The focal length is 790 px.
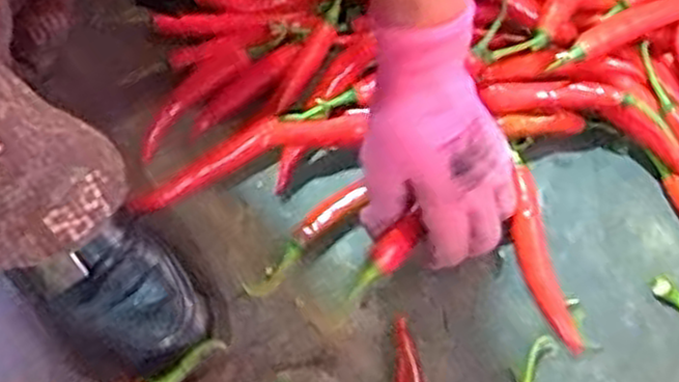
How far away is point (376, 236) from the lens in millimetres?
499

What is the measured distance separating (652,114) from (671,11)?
7.6 centimetres

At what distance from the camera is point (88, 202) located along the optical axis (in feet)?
0.803

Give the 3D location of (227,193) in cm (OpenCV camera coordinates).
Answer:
(-7.7, 0.2, 55.4)

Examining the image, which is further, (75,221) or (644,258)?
(644,258)

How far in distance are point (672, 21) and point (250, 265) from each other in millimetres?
334

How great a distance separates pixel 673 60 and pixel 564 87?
0.080m

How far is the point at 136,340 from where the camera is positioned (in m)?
0.501

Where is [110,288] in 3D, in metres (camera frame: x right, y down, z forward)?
(-0.141, 0.060, 0.502)

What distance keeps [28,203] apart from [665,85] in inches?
17.51

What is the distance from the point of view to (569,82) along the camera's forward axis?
0.523 meters

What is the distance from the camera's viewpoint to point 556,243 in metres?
0.524

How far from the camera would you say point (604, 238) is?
525 mm

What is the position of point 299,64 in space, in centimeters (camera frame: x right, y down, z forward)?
(-2.8, -8.8, 55.2)

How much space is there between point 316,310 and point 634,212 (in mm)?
226

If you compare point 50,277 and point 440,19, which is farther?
point 50,277

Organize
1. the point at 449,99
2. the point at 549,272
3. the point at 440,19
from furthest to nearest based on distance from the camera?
the point at 549,272
the point at 449,99
the point at 440,19

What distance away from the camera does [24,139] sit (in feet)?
0.711

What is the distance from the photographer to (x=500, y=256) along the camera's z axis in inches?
20.71

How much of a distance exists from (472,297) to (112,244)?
23.1 cm

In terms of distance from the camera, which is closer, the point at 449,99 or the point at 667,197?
the point at 449,99

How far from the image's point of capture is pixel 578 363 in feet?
1.653

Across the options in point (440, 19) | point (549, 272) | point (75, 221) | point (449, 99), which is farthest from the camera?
point (549, 272)
